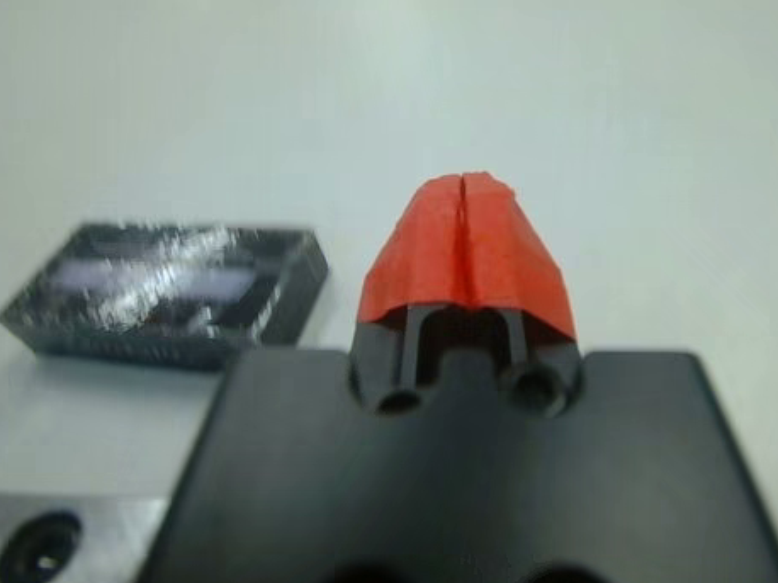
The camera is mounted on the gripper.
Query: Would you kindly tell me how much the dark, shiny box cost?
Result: I'm afraid I can't tell the price of the box from the photo.
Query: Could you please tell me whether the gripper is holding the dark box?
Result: No, the dark box is lying on the pale surface to the left of the gripper.
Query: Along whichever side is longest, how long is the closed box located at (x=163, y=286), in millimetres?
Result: 113
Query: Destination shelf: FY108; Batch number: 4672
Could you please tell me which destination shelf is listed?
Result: FY108
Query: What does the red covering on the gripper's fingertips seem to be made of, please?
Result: Some kind of tape
